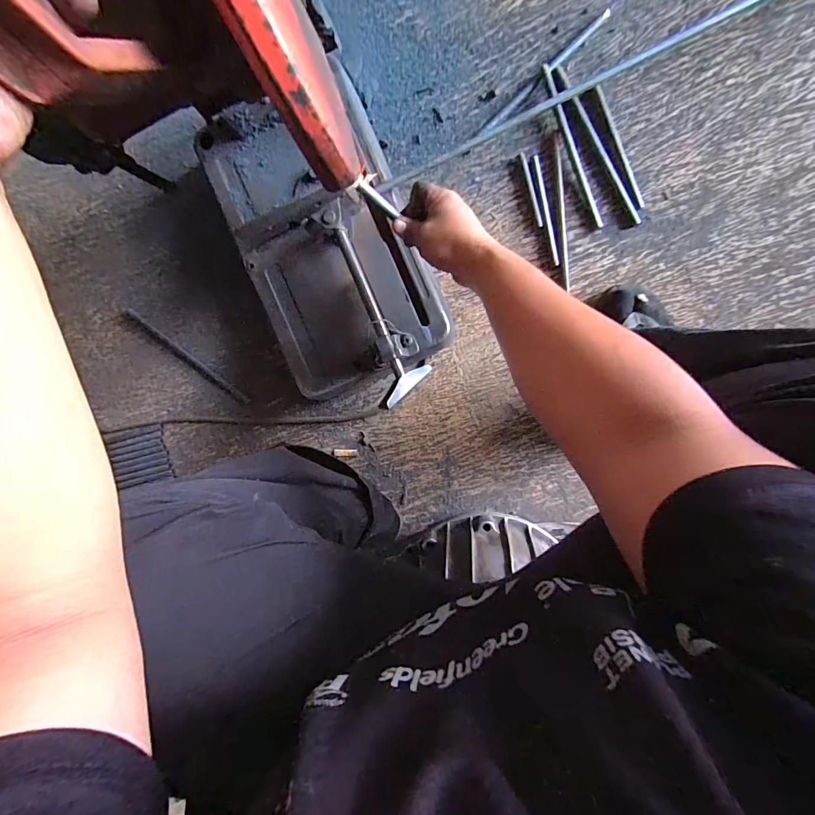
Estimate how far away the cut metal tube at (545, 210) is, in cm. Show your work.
Opposite edges: (534, 154), (556, 266)
Real size ~ 17.2 cm
Apparent size = sqrt((556 - 534)**2 + (266 - 154)**2) = 114 px
Focal length ~ 400 px
Distance = focal length * real size / apparent size = 400 * 17.2 / 114 = 60.4 cm
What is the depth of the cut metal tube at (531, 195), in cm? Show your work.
Opposite edges: (520, 152), (541, 228)
Real size ~ 11.9 cm
Apparent size = sqrt((541 - 520)**2 + (228 - 152)**2) = 79 px
Distance = focal length * real size / apparent size = 400 * 11.9 / 79 = 60.3 cm
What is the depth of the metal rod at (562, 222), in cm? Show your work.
Opposite edges: (556, 134), (565, 288)
Real size ~ 23.3 cm
Apparent size = sqrt((565 - 556)**2 + (288 - 134)**2) = 154 px
Distance = focal length * real size / apparent size = 400 * 23.3 / 154 = 60.5 cm
